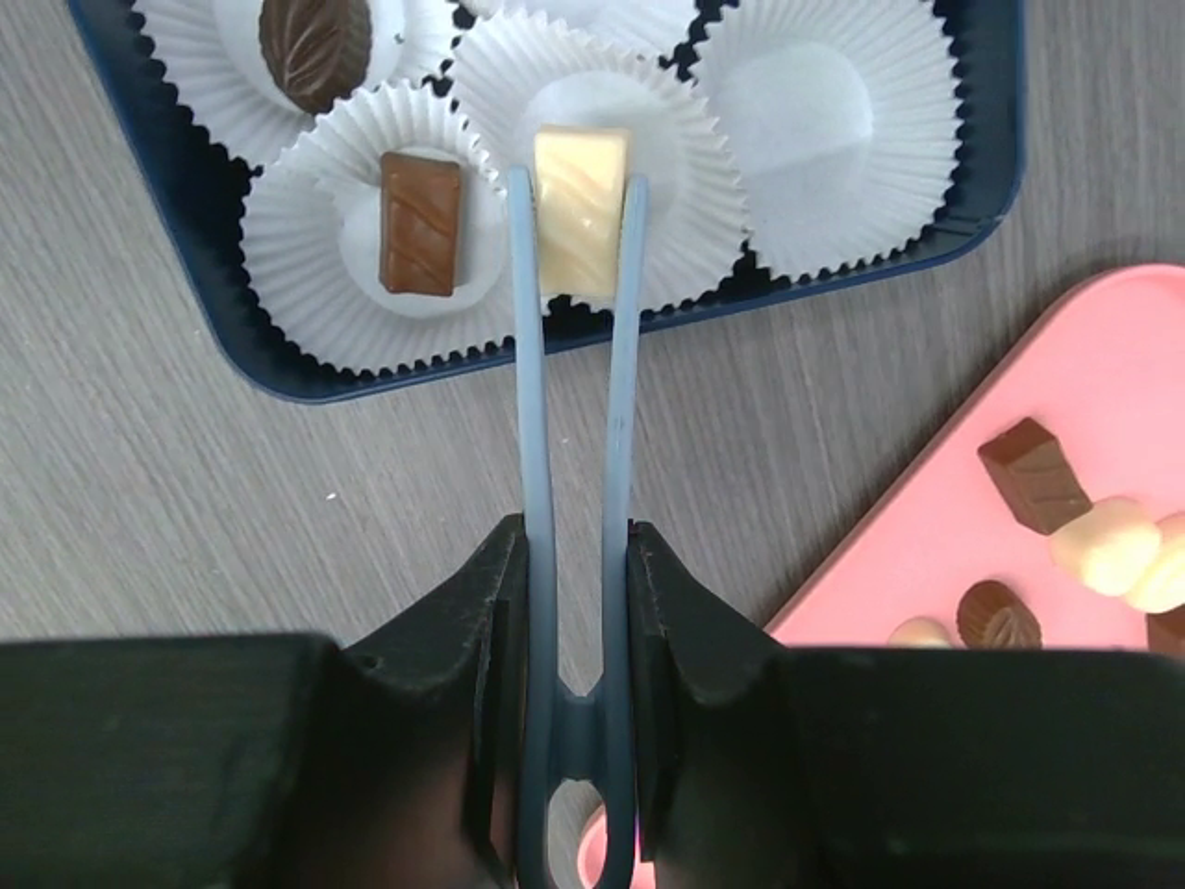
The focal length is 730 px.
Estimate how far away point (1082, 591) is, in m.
0.26
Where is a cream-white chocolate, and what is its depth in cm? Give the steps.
Location: (578, 230)
Opposite edges: (572, 301), (582, 131)
Span in the image = sqrt((582 - 572)^2 + (301 - 131)^2) = 170 px
Real span ≈ 3.4 cm
Depth = focal length * real span / span in the image = 730 * 3.4 / 170 = 14.6 cm
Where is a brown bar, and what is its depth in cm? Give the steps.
Location: (421, 223)
Opposite edges: (420, 295), (422, 158)
Span in the image = sqrt((422 - 420)^2 + (295 - 158)^2) = 137 px
Real span ≈ 3.4 cm
Depth = focal length * real span / span in the image = 730 * 3.4 / 137 = 18.1 cm
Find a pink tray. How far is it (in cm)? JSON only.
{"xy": [1093, 426], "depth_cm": 23.8}
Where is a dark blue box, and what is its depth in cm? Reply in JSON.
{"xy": [223, 345], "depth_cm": 15.6}
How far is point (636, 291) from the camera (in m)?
0.14
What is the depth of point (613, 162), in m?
0.15
